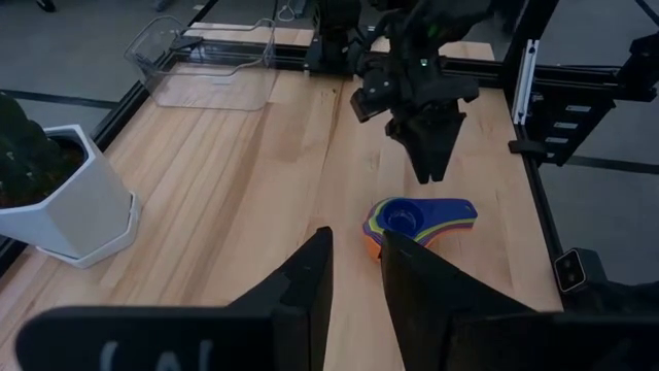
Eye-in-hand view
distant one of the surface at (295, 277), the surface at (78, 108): the surface at (78, 108)
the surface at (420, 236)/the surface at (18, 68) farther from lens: the surface at (18, 68)
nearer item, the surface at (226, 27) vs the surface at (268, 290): the surface at (268, 290)
